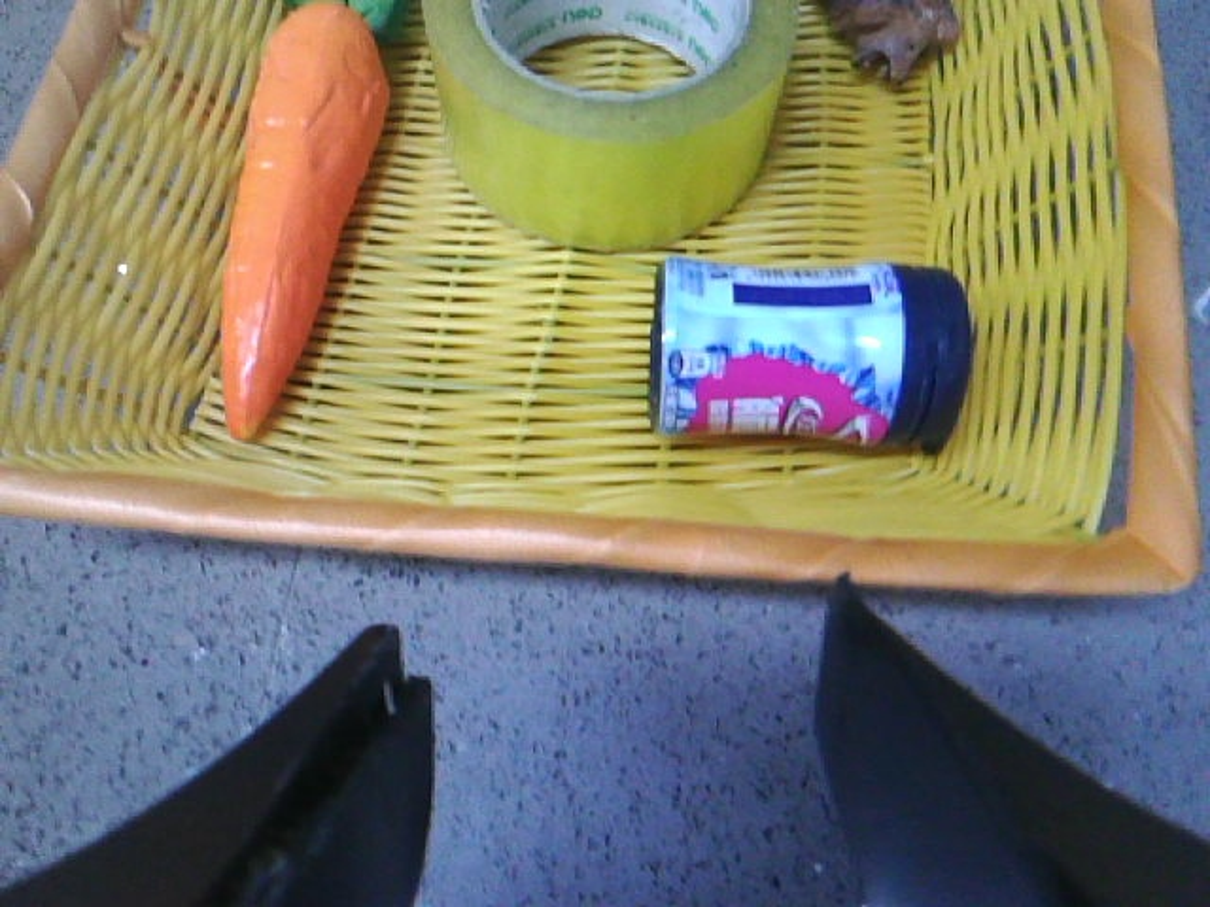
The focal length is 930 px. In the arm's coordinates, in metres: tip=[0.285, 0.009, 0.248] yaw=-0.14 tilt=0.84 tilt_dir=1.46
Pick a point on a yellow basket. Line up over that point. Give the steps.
Yellow basket: at (464, 414)
Going straight down, the gripper lands at: (640, 807)
Offset right in the picture ~ -0.048 m
Offset up in the picture ~ 0.106 m
Picture right, in the arm's axes = (cos(yaw), sin(yaw)) = (cos(-0.14), sin(-0.14)) = (0.990, -0.140)
Picture up, in the arm's axes = (-sin(yaw), cos(yaw)) = (0.140, 0.990)
Move = offset right * picture right + offset up * picture up = -0.048 * (0.990, -0.140) + 0.106 * (0.140, 0.990) = (-0.033, 0.112) m
Goal = tip + move = (0.285, 0.009) + (-0.033, 0.112) = (0.252, 0.121) m
Distance to move = sqrt((-0.033)**2 + 0.112**2) = 0.117 m
Already lined up (within 0.02 m)? 0.117 >= 0.02, so no
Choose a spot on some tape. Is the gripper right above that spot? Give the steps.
Tape: at (607, 171)
Going straight down, the gripper lands at: (640, 807)
Offset right in the picture ~ -0.004 m
Offset up in the picture ~ 0.161 m
Picture right, in the arm's axes = (cos(yaw), sin(yaw)) = (cos(-0.14), sin(-0.14)) = (0.990, -0.140)
Picture up, in the arm's axes = (-sin(yaw), cos(yaw)) = (0.140, 0.990)
Move = offset right * picture right + offset up * picture up = -0.004 * (0.990, -0.140) + 0.161 * (0.140, 0.990) = (0.019, 0.160) m
Goal = tip + move = (0.285, 0.009) + (0.019, 0.160) = (0.304, 0.169) m
Distance to move = sqrt(0.019**2 + 0.160**2) = 0.161 m
Lined up (within 0.02 m)? 0.161 >= 0.02, so no
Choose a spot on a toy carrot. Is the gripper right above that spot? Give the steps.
Toy carrot: at (316, 114)
Going straight down, the gripper lands at: (640, 807)
Offset right in the picture ~ -0.091 m
Offset up in the picture ~ 0.190 m
Picture right, in the arm's axes = (cos(yaw), sin(yaw)) = (cos(-0.14), sin(-0.14)) = (0.990, -0.140)
Picture up, in the arm's axes = (-sin(yaw), cos(yaw)) = (0.140, 0.990)
Move = offset right * picture right + offset up * picture up = -0.091 * (0.990, -0.140) + 0.190 * (0.140, 0.990) = (-0.063, 0.201) m
Goal = tip + move = (0.285, 0.009) + (-0.063, 0.201) = (0.222, 0.210) m
Distance to move = sqrt((-0.063)**2 + 0.201**2) = 0.211 m
Lined up (within 0.02 m)? 0.211 >= 0.02, so no
